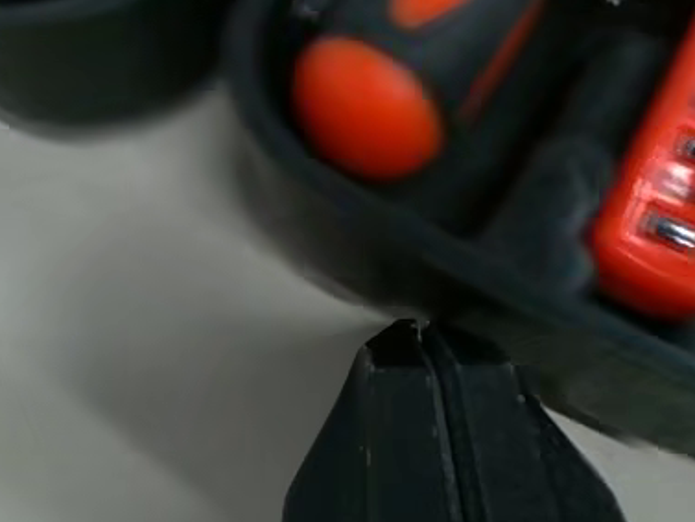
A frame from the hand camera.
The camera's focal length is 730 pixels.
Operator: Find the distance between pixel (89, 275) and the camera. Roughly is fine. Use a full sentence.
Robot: Pixel (89, 275) appears at a camera distance of 11 cm.
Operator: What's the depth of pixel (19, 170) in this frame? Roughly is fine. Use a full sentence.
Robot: In camera coordinates, pixel (19, 170) has a depth of 12 cm.
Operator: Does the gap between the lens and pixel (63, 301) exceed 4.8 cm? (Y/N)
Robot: Y
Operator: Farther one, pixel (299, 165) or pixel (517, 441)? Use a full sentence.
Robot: Of pixel (299, 165) and pixel (517, 441), the one farther from the camera is pixel (299, 165).
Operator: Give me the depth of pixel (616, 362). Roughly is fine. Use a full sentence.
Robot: The camera is separated from pixel (616, 362) by 8 cm.
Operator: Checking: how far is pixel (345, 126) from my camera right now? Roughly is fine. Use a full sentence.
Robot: Along the camera's viewing axis, pixel (345, 126) is 10 cm out.
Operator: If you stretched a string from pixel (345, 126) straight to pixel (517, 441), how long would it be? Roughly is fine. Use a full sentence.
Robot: distance from pixel (345, 126) to pixel (517, 441) is roughly 5 cm
